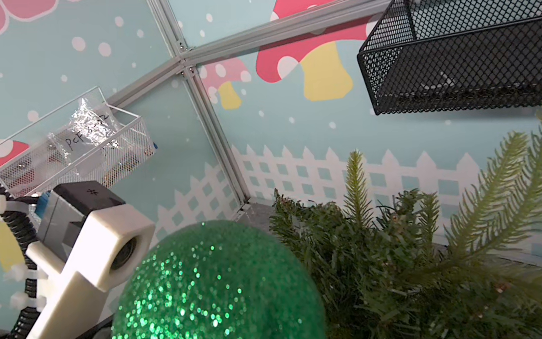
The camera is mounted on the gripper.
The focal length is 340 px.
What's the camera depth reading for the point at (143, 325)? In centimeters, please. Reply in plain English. The point at (143, 325) has a depth from the camera of 7.1 cm.
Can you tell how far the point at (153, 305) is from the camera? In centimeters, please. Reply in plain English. The distance between the lens and the point at (153, 305) is 7.1 cm.
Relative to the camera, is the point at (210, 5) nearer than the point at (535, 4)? no
